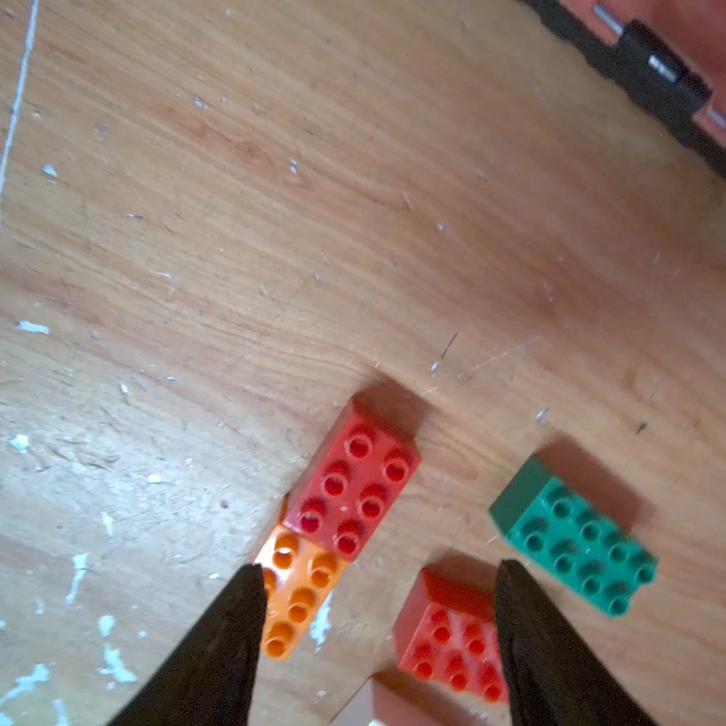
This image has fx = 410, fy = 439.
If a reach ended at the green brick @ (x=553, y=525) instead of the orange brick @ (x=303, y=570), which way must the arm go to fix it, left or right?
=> left
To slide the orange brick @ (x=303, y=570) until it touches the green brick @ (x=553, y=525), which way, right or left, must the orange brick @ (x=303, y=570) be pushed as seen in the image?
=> right
